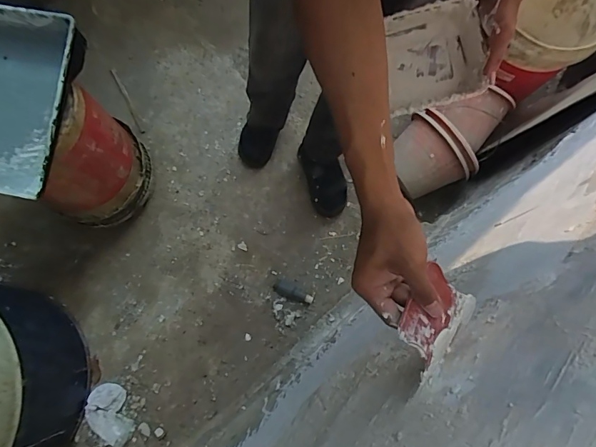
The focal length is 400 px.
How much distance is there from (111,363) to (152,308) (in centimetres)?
19.6

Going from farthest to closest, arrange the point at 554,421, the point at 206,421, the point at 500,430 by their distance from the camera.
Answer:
the point at 206,421 → the point at 500,430 → the point at 554,421

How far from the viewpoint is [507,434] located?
0.256m

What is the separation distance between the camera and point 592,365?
25.4cm

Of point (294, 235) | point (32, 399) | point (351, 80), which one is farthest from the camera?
point (294, 235)

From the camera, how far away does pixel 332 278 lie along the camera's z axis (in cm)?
123.9

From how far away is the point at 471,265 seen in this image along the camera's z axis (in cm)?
61.0

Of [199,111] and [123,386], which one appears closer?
[123,386]

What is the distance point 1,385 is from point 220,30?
4.231 ft

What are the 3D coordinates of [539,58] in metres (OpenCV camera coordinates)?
(0.597, -0.410, 1.026)

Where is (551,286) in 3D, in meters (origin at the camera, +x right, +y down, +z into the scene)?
(0.236, 0.059, 0.382)

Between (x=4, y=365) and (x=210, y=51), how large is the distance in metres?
1.144

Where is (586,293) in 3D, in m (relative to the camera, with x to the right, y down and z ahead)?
(0.231, 0.057, 0.329)

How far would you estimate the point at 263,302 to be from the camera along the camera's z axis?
1.200 metres

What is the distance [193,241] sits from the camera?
123.8 centimetres

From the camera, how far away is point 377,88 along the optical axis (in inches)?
14.80

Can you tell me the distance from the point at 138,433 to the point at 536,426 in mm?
1158

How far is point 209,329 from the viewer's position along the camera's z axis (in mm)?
1184

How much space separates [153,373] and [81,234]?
0.520m

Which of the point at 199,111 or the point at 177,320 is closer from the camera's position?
the point at 177,320

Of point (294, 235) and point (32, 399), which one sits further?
point (294, 235)

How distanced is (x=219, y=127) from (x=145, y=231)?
0.430m

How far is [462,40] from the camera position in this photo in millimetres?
544
